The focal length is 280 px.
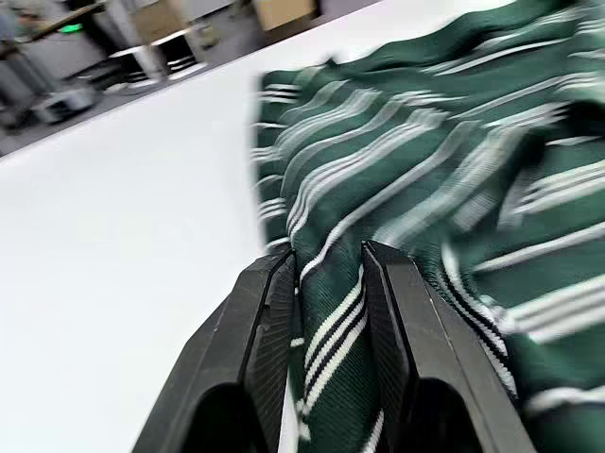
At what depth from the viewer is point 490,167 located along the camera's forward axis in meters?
0.104

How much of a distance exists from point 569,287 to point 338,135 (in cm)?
10.8

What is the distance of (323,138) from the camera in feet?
0.470

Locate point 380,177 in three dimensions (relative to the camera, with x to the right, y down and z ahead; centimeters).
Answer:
(2.6, -2.5, 11.3)

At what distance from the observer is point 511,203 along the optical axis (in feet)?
0.315

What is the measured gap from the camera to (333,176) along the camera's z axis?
0.117m

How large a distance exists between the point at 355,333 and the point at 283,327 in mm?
21

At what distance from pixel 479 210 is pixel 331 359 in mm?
70

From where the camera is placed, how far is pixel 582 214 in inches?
3.46

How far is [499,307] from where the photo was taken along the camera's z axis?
80 millimetres

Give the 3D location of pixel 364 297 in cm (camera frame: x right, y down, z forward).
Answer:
(1.5, 1.6, 8.4)

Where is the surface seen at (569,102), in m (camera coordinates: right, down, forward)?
(0.101, -0.056, 0.112)

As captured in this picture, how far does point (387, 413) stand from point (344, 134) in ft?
0.395

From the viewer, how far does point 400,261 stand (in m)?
0.074

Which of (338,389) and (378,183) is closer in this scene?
(338,389)

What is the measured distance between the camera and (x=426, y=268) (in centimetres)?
9.1

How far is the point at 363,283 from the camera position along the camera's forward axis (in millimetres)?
86

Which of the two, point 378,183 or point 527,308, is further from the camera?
point 378,183

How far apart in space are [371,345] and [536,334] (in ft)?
0.137

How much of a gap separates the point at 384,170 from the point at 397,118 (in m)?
0.044
